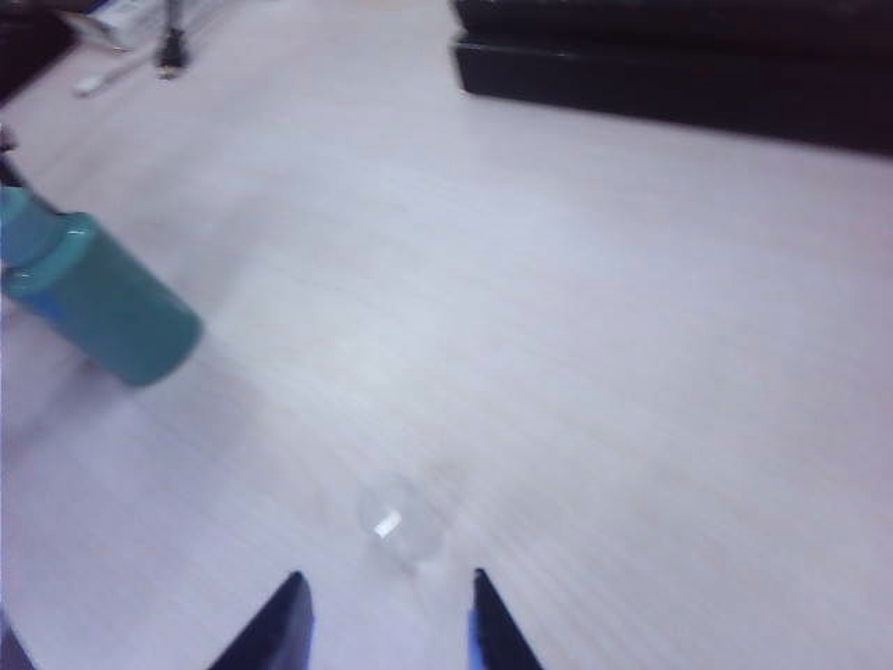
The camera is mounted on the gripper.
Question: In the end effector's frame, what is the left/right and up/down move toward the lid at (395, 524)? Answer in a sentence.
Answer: The alignment correction needed for the lid at (395, 524) in the end effector's frame is 0.013 m to the left and 0.088 m down.

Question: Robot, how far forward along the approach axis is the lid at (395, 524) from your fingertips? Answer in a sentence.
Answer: Along the tool axis, the lid at (395, 524) sits beyond the tool tip by 0.089 m.

